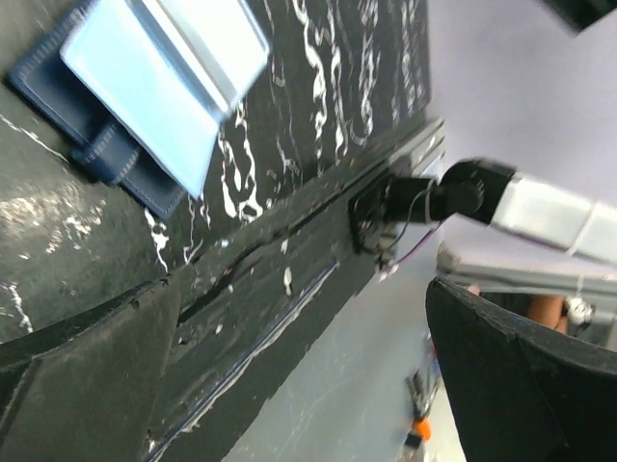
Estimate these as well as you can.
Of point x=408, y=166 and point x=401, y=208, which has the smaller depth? It's point x=401, y=208.
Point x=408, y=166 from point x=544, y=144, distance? Close to 262 mm.
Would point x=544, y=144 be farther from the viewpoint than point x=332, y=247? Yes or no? yes
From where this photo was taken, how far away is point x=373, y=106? 499 mm or so.
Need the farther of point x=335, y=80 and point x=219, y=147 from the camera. Point x=335, y=80 sits farther back.
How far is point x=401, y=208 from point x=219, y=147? Roughly 292 mm in a straight line.
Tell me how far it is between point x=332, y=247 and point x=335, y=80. Close to 169 mm.
